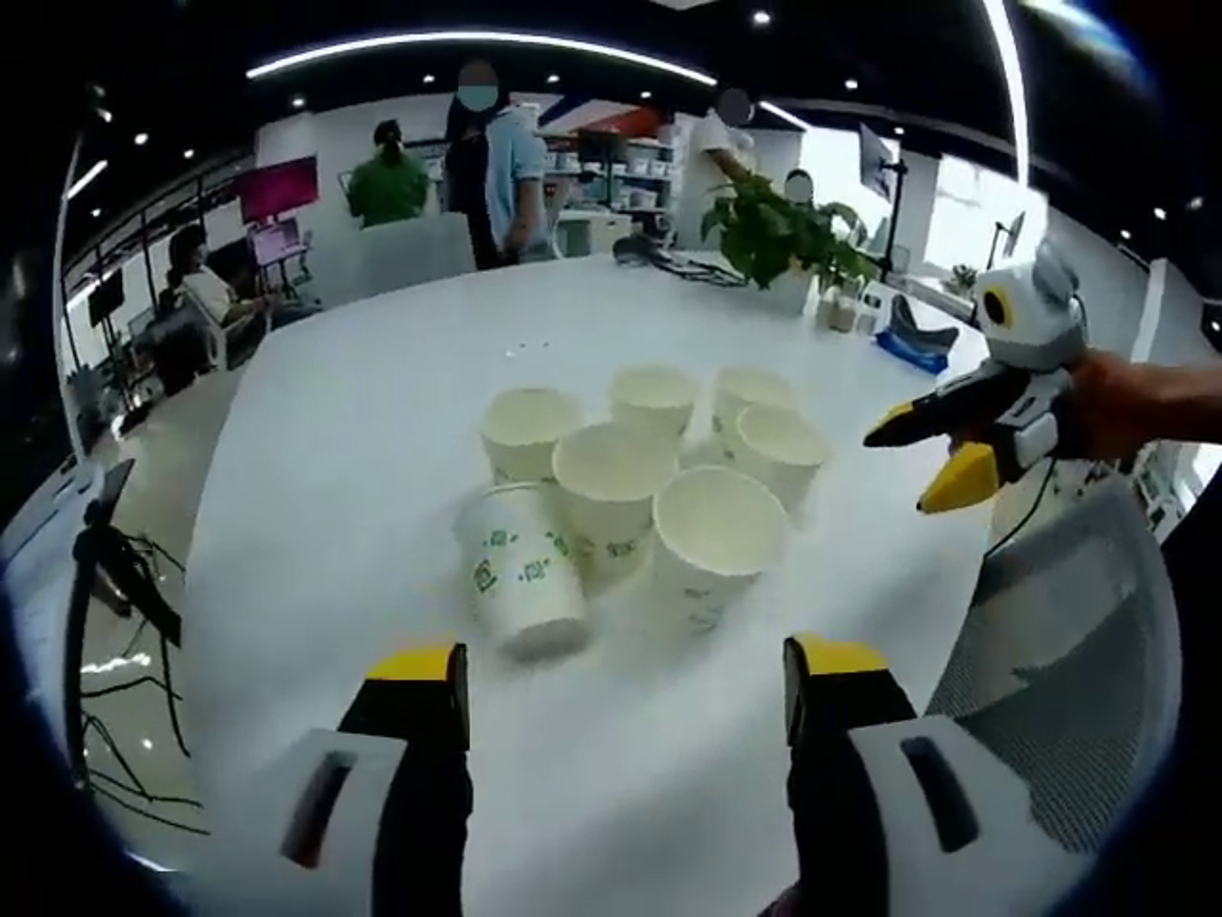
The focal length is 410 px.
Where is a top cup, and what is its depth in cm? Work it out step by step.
Position in the image: (652, 396)
Edges: (611, 386), (692, 409)
Size in pixels = √((692 − 611)² + (409 − 386)²) = 84 px
Actual size ≈ 6.6 cm
Depth = focal length × actual size / size in pixels = 410 × 6.6 / 84 = 32.2 cm
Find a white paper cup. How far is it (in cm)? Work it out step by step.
Position in the image: (524, 425)
Edges: (482, 435), (562, 435)
Size in pixels = 562 − 482 = 80 px
Actual size ≈ 5.4 cm
Depth = focal length × actual size / size in pixels = 410 × 5.4 / 80 = 27.7 cm
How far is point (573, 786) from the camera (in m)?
0.157
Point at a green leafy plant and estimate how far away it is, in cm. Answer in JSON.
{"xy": [774, 234], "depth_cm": 66.4}
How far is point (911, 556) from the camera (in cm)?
28.4
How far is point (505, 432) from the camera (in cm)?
26.5
